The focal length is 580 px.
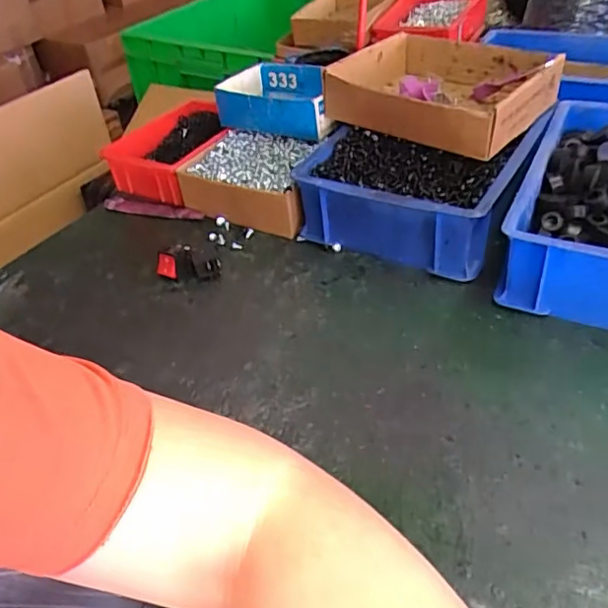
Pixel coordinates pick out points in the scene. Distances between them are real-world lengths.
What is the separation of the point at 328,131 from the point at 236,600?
0.554m

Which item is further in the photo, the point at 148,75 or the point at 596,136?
the point at 148,75

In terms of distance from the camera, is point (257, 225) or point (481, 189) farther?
point (257, 225)

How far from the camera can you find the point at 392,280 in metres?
0.581

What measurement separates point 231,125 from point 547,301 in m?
0.449

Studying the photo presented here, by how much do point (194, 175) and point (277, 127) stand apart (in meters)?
0.122

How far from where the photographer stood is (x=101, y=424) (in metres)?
0.221

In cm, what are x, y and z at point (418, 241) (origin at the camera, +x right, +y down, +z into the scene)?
(11.2, -6.1, 56.7)

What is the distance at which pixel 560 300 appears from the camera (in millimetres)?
502

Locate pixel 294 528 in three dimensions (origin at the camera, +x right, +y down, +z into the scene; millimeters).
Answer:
(-4, 87, 229)

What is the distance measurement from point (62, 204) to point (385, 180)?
0.742m

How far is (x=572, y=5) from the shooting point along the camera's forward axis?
911 millimetres

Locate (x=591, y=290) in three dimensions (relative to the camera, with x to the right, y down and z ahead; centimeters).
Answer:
(23.7, -1.2, 48.1)

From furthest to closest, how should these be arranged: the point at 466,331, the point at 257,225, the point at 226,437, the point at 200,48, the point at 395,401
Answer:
the point at 200,48
the point at 257,225
the point at 466,331
the point at 395,401
the point at 226,437

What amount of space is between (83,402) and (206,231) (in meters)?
0.469

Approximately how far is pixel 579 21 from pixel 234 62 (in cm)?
61.2

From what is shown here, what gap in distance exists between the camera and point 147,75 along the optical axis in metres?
1.247

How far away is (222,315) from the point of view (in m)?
0.564

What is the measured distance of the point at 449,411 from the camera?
451 millimetres

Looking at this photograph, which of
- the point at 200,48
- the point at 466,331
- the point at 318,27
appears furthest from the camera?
the point at 200,48

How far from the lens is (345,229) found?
597 millimetres

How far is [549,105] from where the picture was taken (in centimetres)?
64.1
